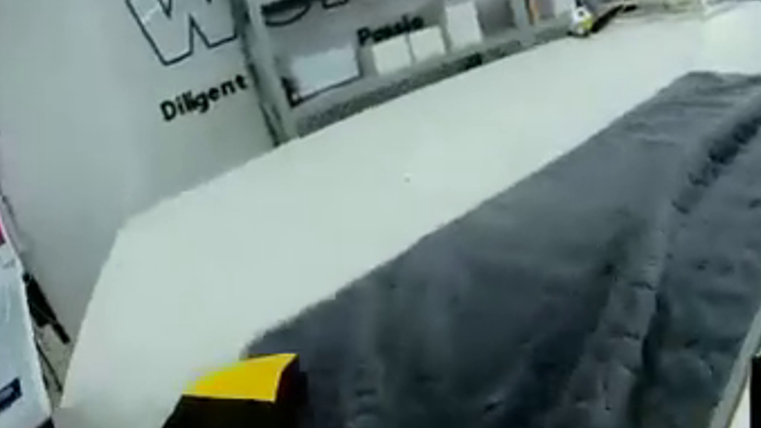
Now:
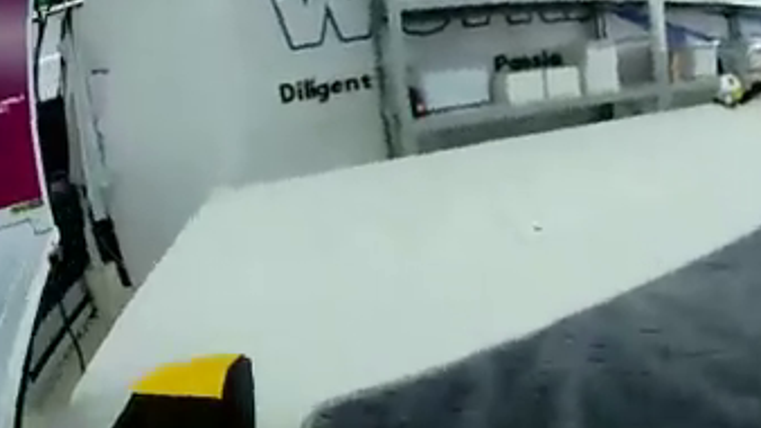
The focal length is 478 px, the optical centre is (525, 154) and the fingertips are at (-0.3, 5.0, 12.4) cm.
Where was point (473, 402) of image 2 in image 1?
[362, 308]
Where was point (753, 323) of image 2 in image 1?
[582, 207]
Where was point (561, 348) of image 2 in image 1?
[428, 256]
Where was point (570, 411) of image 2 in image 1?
[438, 299]
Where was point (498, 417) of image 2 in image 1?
[383, 315]
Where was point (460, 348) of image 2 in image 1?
[350, 276]
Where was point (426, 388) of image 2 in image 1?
[326, 309]
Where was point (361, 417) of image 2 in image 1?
[282, 341]
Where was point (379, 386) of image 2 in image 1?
[291, 317]
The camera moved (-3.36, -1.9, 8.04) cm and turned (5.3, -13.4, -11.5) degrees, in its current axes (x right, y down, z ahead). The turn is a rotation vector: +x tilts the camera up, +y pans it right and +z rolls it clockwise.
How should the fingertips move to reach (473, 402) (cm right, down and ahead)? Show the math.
Match in image 1: (362, 308)
Lens distortion: too large to triangulate
Depth by eye ~ 24.8 cm
Right of the camera ~ -3.0 cm
Down from the camera ~ 14.3 cm
Offset = (right, down, depth) - fingertips = (-3.0, 14.3, 24.8) - (-0.3, 5.0, 12.4) = (-2.7, 9.3, 12.4) cm
Would closing now pinch that exact spot? no
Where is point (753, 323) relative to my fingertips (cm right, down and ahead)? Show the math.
Match in image 1: (582, 207)
Lens distortion: too large to triangulate
Depth by eye ~ 28.7 cm
Right of the camera ~ 15.6 cm
Down from the camera ~ 11.6 cm
Offset = (right, down, depth) - fingertips = (15.6, 11.6, 28.7) - (-0.3, 5.0, 12.4) = (15.9, 6.6, 16.3) cm
Would closing now pinch that exact spot? no
